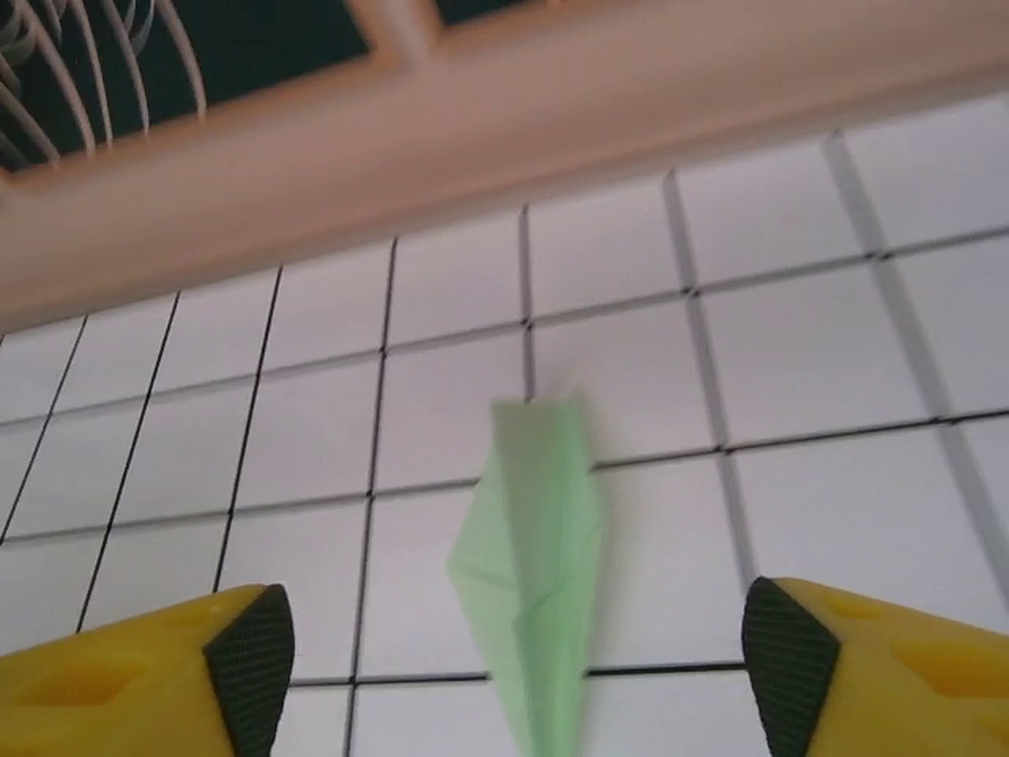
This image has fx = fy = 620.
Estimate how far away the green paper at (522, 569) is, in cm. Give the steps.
Actual size ≈ 16.1 cm
Edges: (505, 713), (544, 402)
Size in pixels = √((544 - 505)² + (713 - 402)²) = 313 px
Distance from the camera = focal length × actual size / size in pixels = 620 × 16.1 / 313 = 31.9 cm
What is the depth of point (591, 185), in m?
0.43
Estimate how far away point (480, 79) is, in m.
0.40
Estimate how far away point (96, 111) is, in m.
0.41
